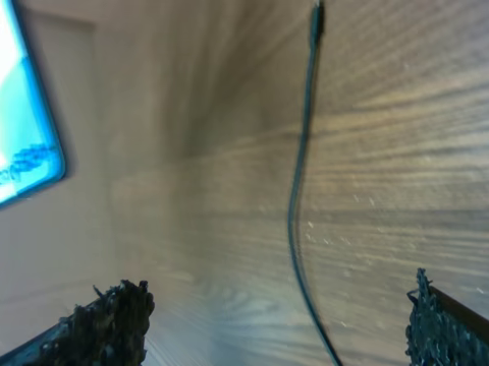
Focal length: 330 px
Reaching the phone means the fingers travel 127mm left, 20mm up and 71mm forward.
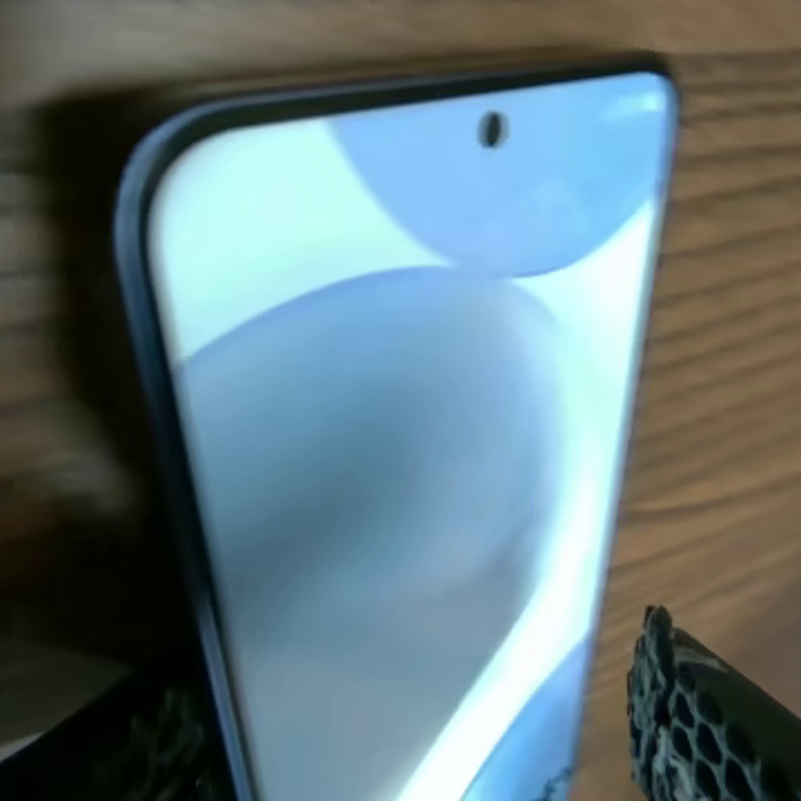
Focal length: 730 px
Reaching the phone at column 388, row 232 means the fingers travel 4mm left, 55mm up and 2mm forward.
